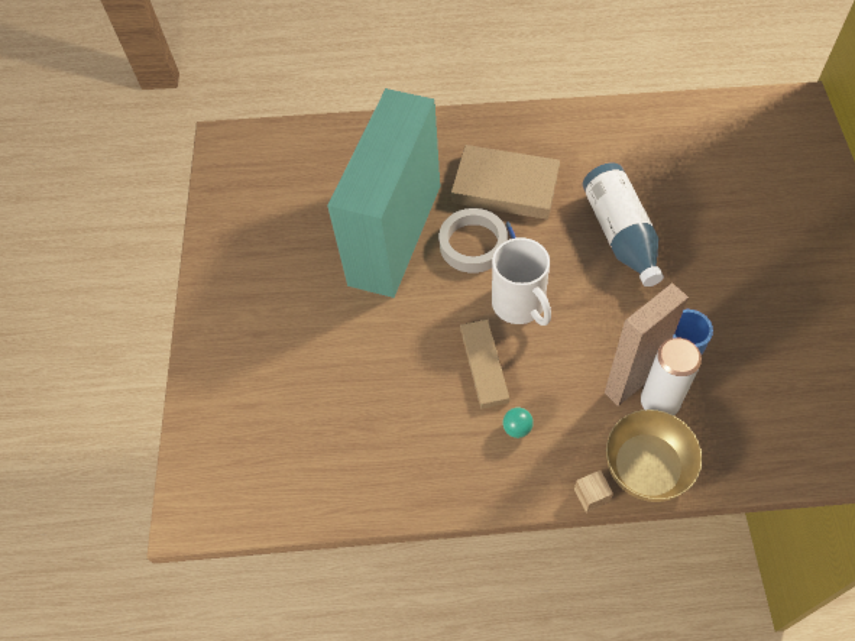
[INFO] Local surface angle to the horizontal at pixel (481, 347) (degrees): 0°
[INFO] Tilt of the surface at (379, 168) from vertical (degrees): 90°
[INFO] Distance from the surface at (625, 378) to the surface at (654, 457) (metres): 0.115m
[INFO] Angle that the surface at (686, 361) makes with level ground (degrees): 1°
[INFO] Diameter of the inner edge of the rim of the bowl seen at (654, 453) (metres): 0.116m
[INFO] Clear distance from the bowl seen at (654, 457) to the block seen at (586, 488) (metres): 0.010m
